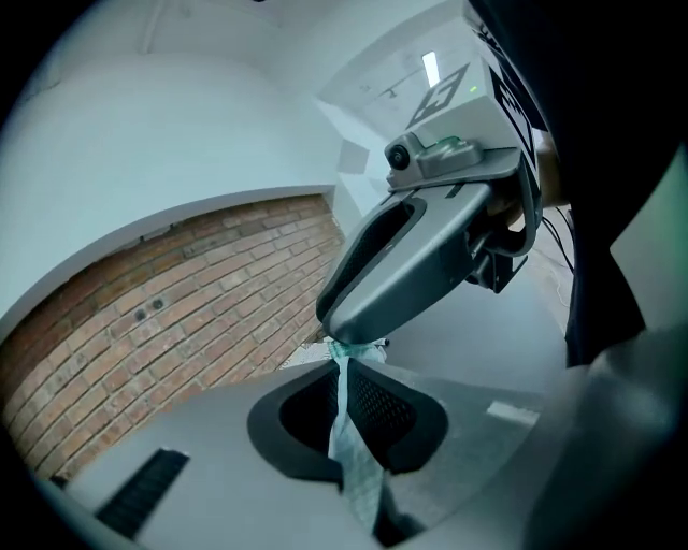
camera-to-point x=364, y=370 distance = 7 cm
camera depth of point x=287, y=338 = 65 cm
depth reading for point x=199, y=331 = 43 cm
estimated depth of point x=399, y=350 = 38 cm
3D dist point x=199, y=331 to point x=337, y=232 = 93 cm
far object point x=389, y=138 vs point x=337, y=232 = point x=389, y=138
